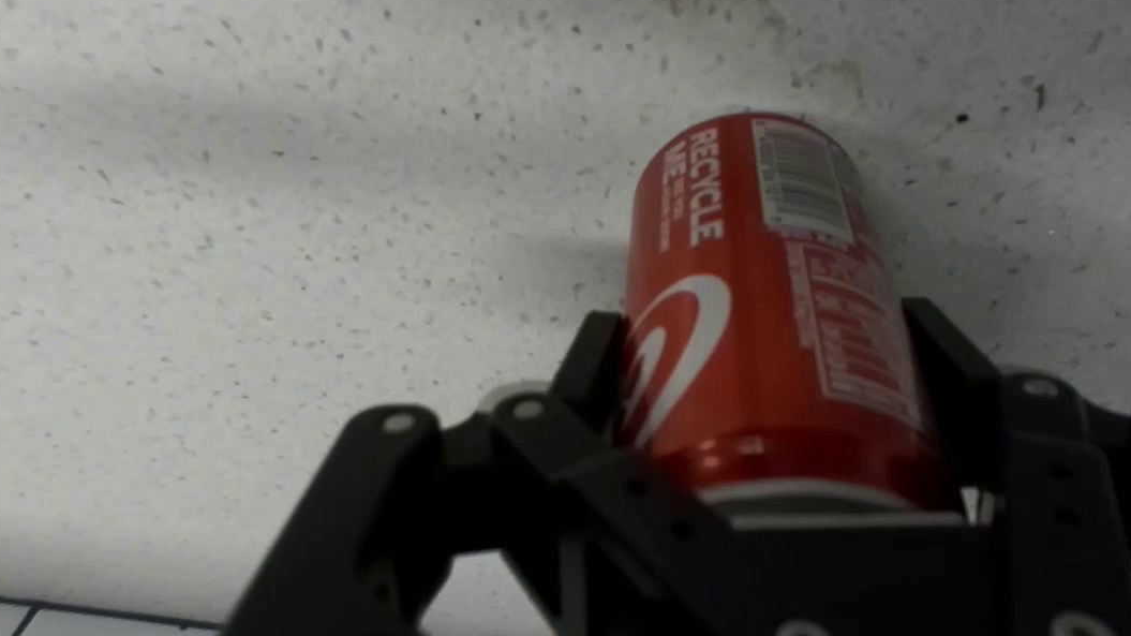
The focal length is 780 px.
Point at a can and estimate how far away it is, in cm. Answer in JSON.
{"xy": [775, 415], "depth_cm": 11.8}
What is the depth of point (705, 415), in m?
0.122
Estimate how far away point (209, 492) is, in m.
0.325
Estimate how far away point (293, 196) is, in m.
0.222
